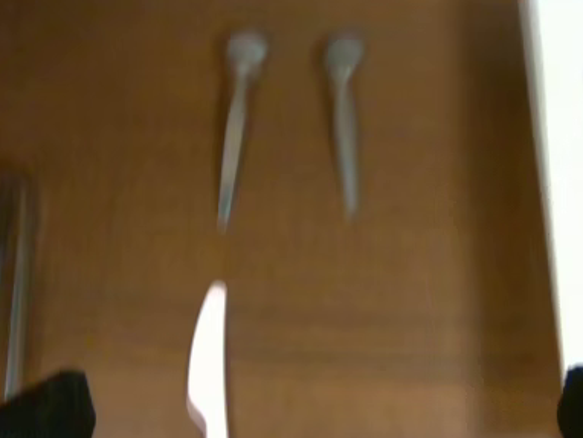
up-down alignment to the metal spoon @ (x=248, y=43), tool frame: up 0.029 m
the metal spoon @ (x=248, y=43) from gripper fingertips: 0.301 m
